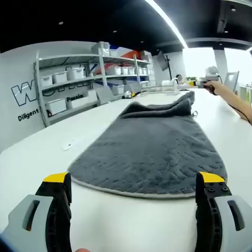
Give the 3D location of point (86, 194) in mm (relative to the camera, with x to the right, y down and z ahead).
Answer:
(-69, 117, 156)

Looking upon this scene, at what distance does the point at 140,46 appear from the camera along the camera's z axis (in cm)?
415.1

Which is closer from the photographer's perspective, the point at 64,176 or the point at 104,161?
the point at 64,176

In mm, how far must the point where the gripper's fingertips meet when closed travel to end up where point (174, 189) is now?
77

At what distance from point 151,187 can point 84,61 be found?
3113mm

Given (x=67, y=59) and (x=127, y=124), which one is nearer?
(x=127, y=124)

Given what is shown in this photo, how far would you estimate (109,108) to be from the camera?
2.939 feet

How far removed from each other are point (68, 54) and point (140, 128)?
2.314 m

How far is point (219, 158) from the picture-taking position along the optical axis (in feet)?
0.497

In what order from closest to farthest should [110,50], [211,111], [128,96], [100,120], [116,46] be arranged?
[211,111]
[100,120]
[128,96]
[110,50]
[116,46]

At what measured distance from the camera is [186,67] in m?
4.917

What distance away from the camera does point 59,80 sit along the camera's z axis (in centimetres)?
175.4

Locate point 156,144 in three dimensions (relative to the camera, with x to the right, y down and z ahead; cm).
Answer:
(7.3, 4.4, 26.1)

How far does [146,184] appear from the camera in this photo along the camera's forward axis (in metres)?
0.154

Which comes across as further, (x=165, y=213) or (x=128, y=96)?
(x=128, y=96)

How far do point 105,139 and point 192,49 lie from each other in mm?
6824

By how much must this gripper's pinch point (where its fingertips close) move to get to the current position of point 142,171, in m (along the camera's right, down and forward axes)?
(0.023, 0.032, 0.059)

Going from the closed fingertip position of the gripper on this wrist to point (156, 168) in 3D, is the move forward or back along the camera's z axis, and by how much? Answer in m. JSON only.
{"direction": "forward", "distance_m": 0.057}

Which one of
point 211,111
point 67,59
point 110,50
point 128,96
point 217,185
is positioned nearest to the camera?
point 217,185

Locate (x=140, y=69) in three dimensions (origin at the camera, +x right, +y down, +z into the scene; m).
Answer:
(0.522, -2.115, 3.797)

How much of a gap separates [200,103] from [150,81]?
16.053 feet

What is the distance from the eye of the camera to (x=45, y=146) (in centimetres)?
38.5

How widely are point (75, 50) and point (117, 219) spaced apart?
3.391 meters

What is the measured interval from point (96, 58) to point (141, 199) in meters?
3.085

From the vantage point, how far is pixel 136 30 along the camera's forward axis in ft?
8.904

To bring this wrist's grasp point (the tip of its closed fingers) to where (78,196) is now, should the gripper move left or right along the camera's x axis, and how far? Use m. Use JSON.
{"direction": "left", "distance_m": 0.089}

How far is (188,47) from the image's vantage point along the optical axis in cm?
426.8
